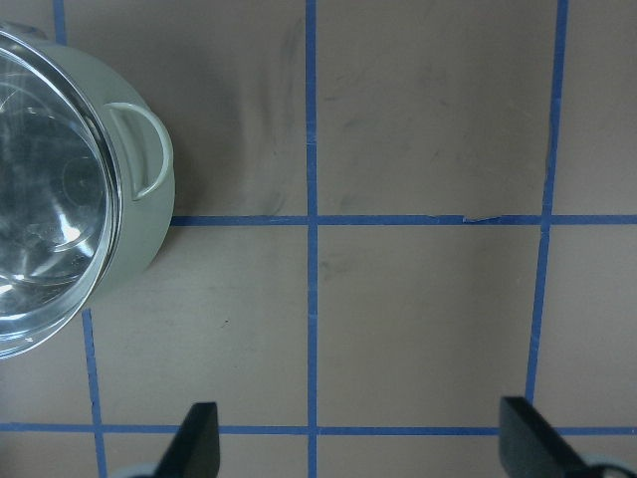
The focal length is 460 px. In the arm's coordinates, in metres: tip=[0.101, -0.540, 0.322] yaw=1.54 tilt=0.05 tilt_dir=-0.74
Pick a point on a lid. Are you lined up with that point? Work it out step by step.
Lid: pixel (56, 196)
Spot straight below the gripper: (342, 255)
Error right in the picture ≈ -0.269 m
Error up in the picture ≈ 0.067 m
Picture right, in the arm's axes = (cos(yaw), sin(yaw)) = (cos(1.54), sin(1.54)) = (0.031, 1.000)
Picture up, in the arm's axes = (-sin(yaw), cos(yaw)) = (-1.000, 0.031)
Move = error right · picture right + error up · picture up = -0.269 · (0.031, 1.000) + 0.067 · (-1.000, 0.031) = (-0.075, -0.267) m
Target = tip + move = (0.101, -0.540) + (-0.075, -0.267) = (0.026, -0.807) m
Length of the move = √((-0.075)² + (-0.267)²) = 0.277 m
Lined up (within 0.02 m)? 0.277 ≥ 0.02, so no
